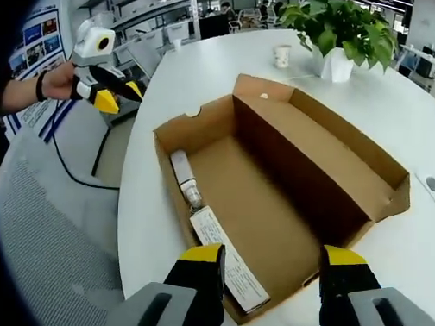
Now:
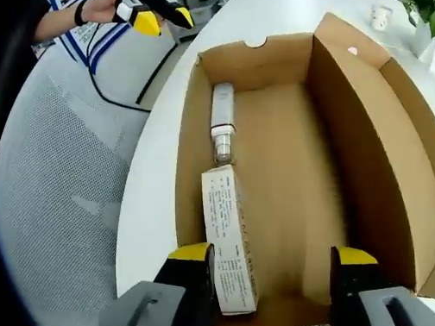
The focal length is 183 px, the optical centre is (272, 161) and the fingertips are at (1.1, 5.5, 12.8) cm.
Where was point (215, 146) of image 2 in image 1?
[187, 197]
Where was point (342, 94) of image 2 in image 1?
[266, 133]
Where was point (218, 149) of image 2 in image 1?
[191, 198]
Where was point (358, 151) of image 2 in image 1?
[290, 165]
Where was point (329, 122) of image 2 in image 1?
[263, 155]
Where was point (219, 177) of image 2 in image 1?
[203, 215]
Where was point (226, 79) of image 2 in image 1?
[178, 147]
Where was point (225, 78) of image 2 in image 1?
[177, 146]
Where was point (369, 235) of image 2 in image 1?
[323, 218]
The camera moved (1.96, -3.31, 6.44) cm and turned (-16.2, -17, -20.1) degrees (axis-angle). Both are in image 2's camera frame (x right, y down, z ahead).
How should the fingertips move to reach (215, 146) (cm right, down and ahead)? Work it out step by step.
Match in image 1: (187, 197)
Lens distortion: too large to triangulate
Estimated depth ≈ 20.4 cm
Right of the camera ≈ -6.6 cm
Down from the camera ≈ -1.7 cm
From the fingertips = (right, down, depth) - fingertips = (-6.6, -1.7, 20.4) - (1.1, 5.5, 12.8) = (-7.7, -7.2, 7.6) cm
Would the fingertips close on that exact spot? no
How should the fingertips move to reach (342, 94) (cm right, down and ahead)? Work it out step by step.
Match in image 1: (266, 133)
Lens distortion: too large to triangulate
Estimated depth ≈ 17.0 cm
Right of the camera ≈ 7.2 cm
Down from the camera ≈ -6.9 cm
From the fingertips = (right, down, depth) - fingertips = (7.2, -6.9, 17.0) - (1.1, 5.5, 12.8) = (6.1, -12.4, 4.2) cm
Would the fingertips close on that exact spot? no
